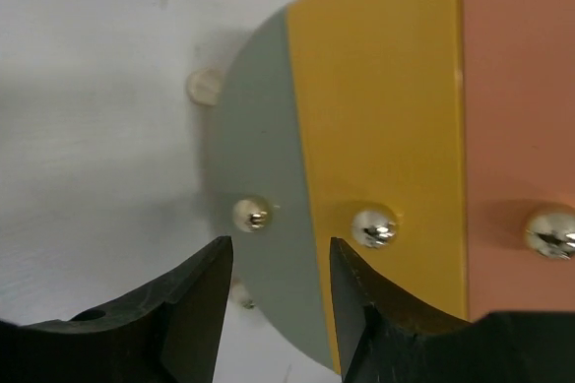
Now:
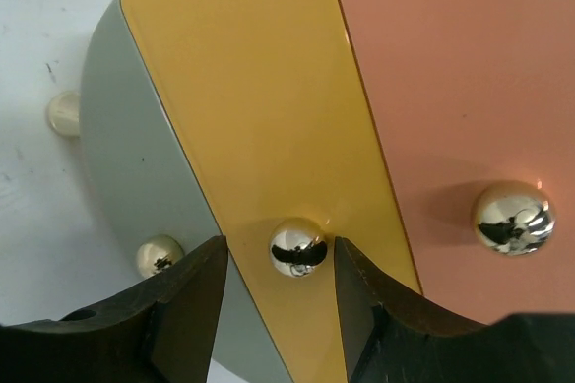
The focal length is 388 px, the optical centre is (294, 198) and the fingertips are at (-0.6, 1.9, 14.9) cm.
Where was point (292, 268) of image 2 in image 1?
[366, 240]
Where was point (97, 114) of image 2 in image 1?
[238, 90]
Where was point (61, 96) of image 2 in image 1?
[203, 71]
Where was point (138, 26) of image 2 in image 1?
[294, 33]
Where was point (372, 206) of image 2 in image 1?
[444, 205]
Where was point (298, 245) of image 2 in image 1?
[373, 224]
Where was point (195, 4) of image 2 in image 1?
[343, 25]
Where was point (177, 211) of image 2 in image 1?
[278, 179]
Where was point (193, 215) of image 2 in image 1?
[288, 187]
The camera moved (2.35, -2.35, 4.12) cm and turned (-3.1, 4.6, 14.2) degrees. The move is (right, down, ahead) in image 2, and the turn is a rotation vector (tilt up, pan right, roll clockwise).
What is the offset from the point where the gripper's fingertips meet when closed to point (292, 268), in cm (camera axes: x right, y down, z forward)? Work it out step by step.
In image 1: (366, 240)
Lens distortion: small
With the camera's turn undone = (366, 240) rotated by (3.1, -4.6, -14.2) degrees = (340, 204)
Disparity in y = 204 - 268 = -64 px
Pixels from centre = 204 - 198 = 6 px
Depth = (focal length · move down - pixels from centre · move ahead) / disparity = (388 · (-2.35) - 6 · 4.12) / (-64) = (-911.8 - 24.72) / (-64) = -936.52 / (-64) = 14.6 cm
Right of the camera = (x - centre x) · depth / focal length = (292 - 294) · 14.6 / 388 = -0.1 cm
Down from the camera = (y - centre y) · depth / focal length = (268 - 198) · 14.6 / 388 = 2.6 cm
Offset = (right, down, depth) - fingertips = (-0.1, 2.6, 14.6) - (-0.6, 1.9, 14.9) = (0.5, 0.7, -0.3) cm
Between the fingers? yes
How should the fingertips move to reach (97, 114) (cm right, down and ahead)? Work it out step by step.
In image 1: (238, 90)
Lens distortion: small
With the camera's turn undone = (238, 90) rotated by (3.1, -4.6, -14.2) degrees = (176, 87)
Disparity in x = 176 - 97 = 79 px
Pixels from centre = 176 - 294 = -118 px
Depth = (focal length · move right - pixels from centre · move ahead) / disparity = (388 · 2.35 - (-118) · 4.12) / 79 = (911.8 - (-486.16)) / 79 = 1397.96 / 79 = 17.7 cm
Right of the camera = (x - centre x) · depth / focal length = (97 - 294) · 17.7 / 388 = -9.0 cm
Down from the camera = (y - centre y) · depth / focal length = (114 - 198) · 17.7 / 388 = -3.8 cm
Offset = (right, down, depth) - fingertips = (-9.0, -3.8, 17.7) - (-0.6, 1.9, 14.9) = (-8.4, -5.7, 2.8) cm
Between the fingers? no
